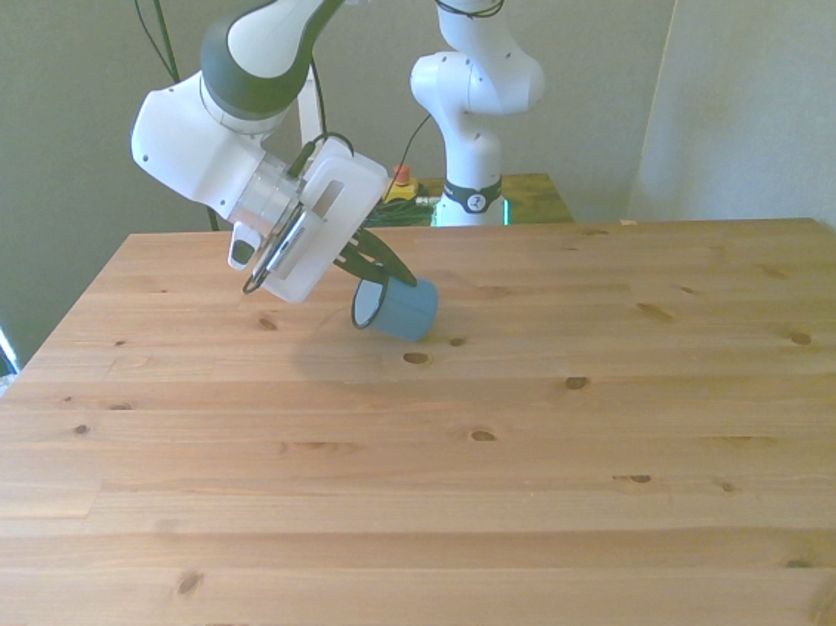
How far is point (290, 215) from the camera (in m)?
0.616
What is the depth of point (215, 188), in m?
0.588
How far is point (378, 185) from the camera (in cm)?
60.4
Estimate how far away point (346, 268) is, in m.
0.670
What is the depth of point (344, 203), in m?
0.616
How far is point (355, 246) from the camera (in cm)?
65.3
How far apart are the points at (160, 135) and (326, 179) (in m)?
0.167
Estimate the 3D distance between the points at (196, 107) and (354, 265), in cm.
24.0
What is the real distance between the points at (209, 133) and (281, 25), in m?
0.130
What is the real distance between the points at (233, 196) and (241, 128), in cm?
7.2
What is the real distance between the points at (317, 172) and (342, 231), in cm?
7.3
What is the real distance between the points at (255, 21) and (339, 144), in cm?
14.0
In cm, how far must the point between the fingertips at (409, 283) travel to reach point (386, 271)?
3.7
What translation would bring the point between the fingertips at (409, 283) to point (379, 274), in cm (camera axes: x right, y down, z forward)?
-3.5, -1.1, -1.8
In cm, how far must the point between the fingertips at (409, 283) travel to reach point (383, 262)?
4.8
